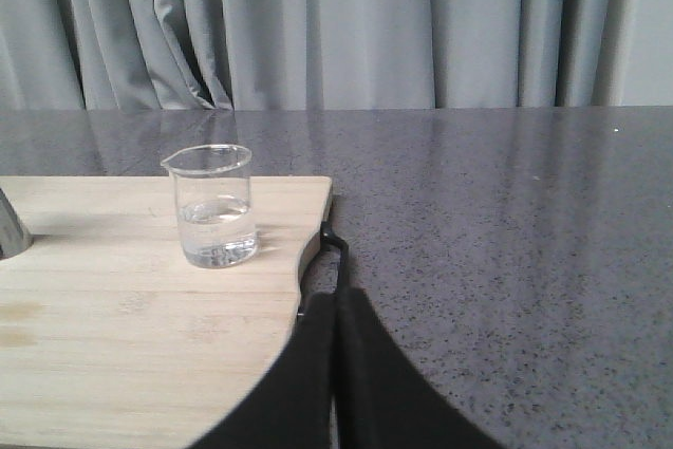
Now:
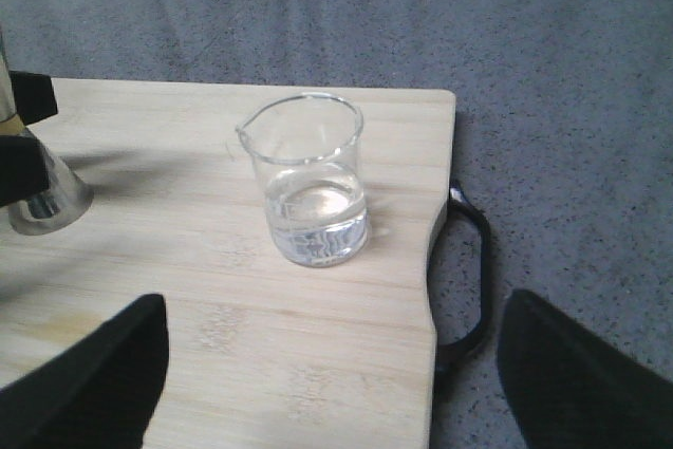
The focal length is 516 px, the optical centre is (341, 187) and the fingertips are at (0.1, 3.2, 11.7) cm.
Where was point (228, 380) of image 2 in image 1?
[142, 328]
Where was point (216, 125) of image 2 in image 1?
[142, 198]
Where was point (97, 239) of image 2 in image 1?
[38, 263]
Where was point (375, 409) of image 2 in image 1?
[251, 332]
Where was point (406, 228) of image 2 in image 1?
[285, 245]
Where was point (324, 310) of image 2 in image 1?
[219, 288]
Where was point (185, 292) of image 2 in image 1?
[110, 287]
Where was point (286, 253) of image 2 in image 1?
[193, 258]
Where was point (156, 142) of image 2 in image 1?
[90, 209]
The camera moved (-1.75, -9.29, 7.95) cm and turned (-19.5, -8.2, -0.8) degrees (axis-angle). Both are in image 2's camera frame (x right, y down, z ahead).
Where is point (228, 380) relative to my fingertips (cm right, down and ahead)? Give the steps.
Same point in image 1: (142, 328)
Lens distortion: small
Corrected for the turn = (142, 328) rotated by (19.5, 8.2, 0.8) degrees = (228, 145)
Parallax in y = 145 − 380 = -235 px
Pixels from centre = 145 − 187 = -42 px
Depth = (focal length × move down − pixels from centre × move ahead) ÷ parallax = (516 × (-9.29) − (-42) × 7.95) ÷ (-235) = (-4793.64 − (-333.9)) ÷ (-235) = -4459.74 ÷ (-235) = 19.0 cm
Right of the camera = (x − centre x) × depth ÷ focal length = (228 − 341) × 19.0 ÷ 516 = -4.2 cm
Down from the camera = (y − centre y) × depth ÷ focal length = (380 − 187) × 19.0 ÷ 516 = 7.1 cm
Offset = (right, down, depth) − fingertips = (-4.2, 7.1, 19.0) − (0.1, 3.2, 11.7) = (-4.3, 3.9, 7.3) cm
Would closing now pinch that exact spot? no
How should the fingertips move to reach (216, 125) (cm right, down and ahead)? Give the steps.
Same point in image 1: (142, 198)
Lens distortion: small
Corrected for the turn = (142, 198) rotated by (19.5, 8.2, 0.8) degrees = (217, 17)
Parallax in y = 17 − 125 = -108 px
Pixels from centre = 17 − 187 = -170 px
Depth = (focal length × move down − pixels from centre × move ahead) ÷ parallax = (516 × (-9.29) − (-170) × 7.95) ÷ (-108) = (-4793.64 − (-1351.5)) ÷ (-108) = -3442.14 ÷ (-108) = 31.9 cm
Right of the camera = (x − centre x) × depth ÷ focal length = (216 − 341) × 31.9 ÷ 516 = -7.7 cm
Down from the camera = (y − centre y) × depth ÷ focal length = (125 − 187) × 31.9 ÷ 516 = -3.8 cm
Offset = (right, down, depth) − fingertips = (-7.7, -3.8, 31.9) − (0.1, 3.2, 11.7) = (-7.8, -7.0, 20.2) cm
Would closing now pinch that exact spot? no
